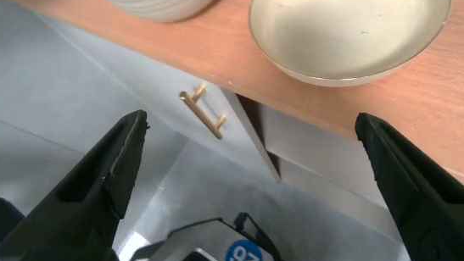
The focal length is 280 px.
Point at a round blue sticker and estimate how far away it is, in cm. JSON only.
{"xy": [244, 254], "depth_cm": 68.6}
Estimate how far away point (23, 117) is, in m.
0.503
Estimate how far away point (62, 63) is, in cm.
51.4
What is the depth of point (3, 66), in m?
0.446
